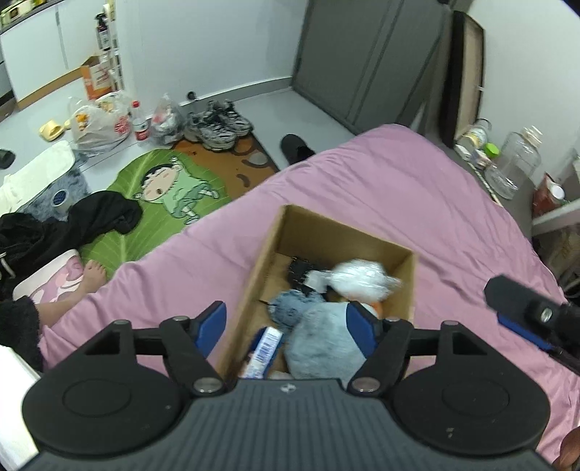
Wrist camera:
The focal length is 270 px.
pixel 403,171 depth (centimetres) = 46.9
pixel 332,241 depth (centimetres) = 29.7
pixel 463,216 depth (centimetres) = 43.5
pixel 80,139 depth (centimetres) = 84.2
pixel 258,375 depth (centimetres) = 21.9
